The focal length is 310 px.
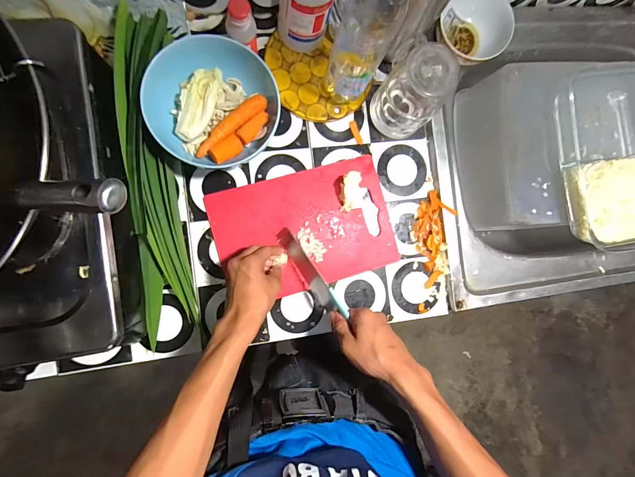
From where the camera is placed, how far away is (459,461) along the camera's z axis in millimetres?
310

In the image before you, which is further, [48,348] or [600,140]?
[600,140]

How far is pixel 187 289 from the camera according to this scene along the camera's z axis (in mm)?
463

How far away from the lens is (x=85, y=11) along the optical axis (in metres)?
0.43

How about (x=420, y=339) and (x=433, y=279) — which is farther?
(x=420, y=339)

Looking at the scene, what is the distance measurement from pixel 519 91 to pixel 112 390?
1568 millimetres

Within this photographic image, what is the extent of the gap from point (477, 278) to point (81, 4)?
2.319 ft

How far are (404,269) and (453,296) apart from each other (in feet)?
0.30

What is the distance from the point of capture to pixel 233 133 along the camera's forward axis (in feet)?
1.45

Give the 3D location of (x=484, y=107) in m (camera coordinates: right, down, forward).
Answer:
(0.285, -0.224, 0.536)

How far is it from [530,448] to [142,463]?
173.1 centimetres

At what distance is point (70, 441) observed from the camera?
1163 millimetres

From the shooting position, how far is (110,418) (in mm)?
1212

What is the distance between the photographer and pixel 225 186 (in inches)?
19.09

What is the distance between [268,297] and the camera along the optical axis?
0.40 metres

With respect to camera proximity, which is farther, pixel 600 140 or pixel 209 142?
pixel 600 140

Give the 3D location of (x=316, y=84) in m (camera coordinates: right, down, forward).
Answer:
(-0.001, -0.242, 0.493)

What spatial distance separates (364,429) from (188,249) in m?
0.34

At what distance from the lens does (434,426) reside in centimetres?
32.6

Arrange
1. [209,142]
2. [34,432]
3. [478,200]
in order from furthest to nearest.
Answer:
[34,432]
[478,200]
[209,142]

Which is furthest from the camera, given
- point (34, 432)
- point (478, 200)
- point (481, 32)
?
point (34, 432)

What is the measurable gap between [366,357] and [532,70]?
0.50 m

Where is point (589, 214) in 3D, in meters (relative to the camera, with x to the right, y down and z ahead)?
(0.400, -0.035, 0.462)
